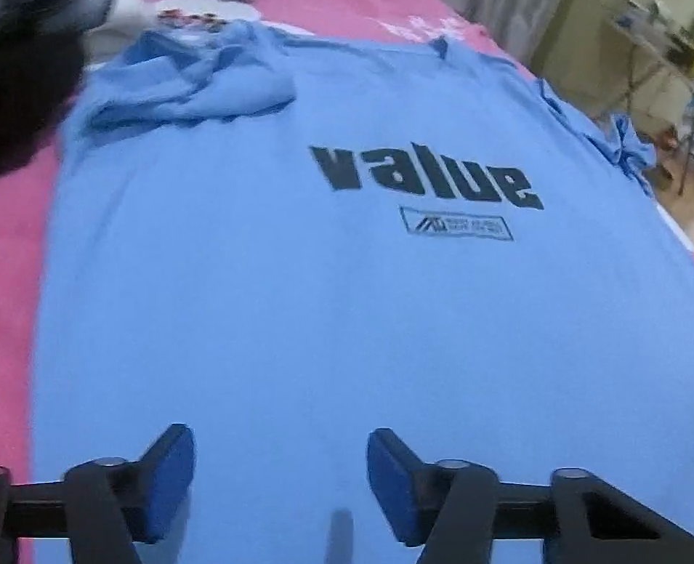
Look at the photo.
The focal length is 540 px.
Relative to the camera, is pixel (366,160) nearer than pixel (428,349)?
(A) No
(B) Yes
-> (A)
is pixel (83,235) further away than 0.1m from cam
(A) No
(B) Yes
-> (B)
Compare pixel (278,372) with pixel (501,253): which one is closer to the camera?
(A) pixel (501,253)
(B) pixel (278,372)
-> (B)
